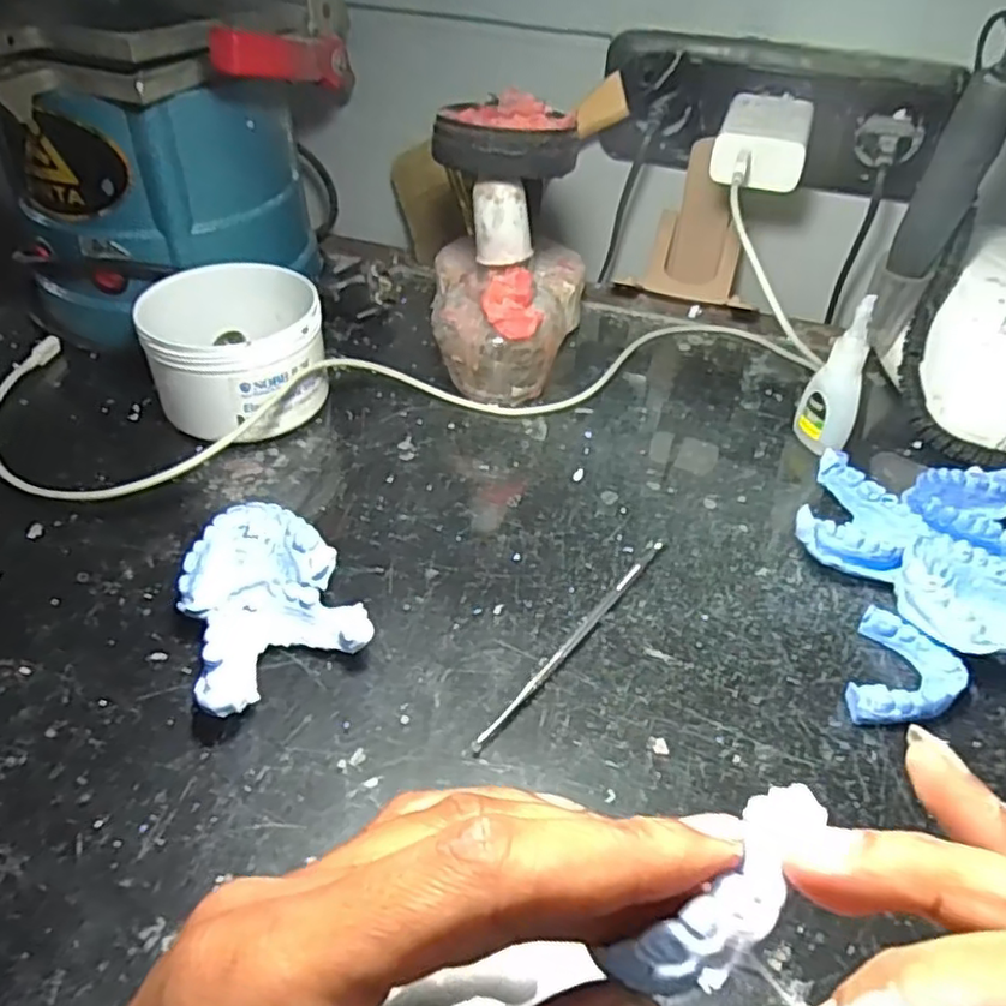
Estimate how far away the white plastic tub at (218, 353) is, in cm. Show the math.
Edge pixels: (138, 342), (324, 342)
Actual size ~ 10.0 cm
Size in pixels = 324 - 138 = 186 px
Focal length ~ 780 px
Distance from the camera = focal length * actual size / size in pixels = 780 * 10.0 / 186 = 41.9 cm
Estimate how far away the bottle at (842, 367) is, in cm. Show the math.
Edge pixels: (869, 294), (816, 455)
Actual size ~ 9.0 cm
Size in pixels = sqrt((869 - 816)**2 + (455 - 294)**2) = 169 px
Distance from the camera = focal length * actual size / size in pixels = 780 * 9.0 / 169 = 41.5 cm
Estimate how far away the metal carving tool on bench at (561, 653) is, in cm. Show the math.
Edge pixels: (663, 542), (472, 754)
Actual size ~ 12.1 cm
Size in pixels = sqrt((663 - 472)**2 + (754 - 542)**2) = 285 px
Distance from the camera = focal length * actual size / size in pixels = 780 * 12.1 / 285 = 33.1 cm
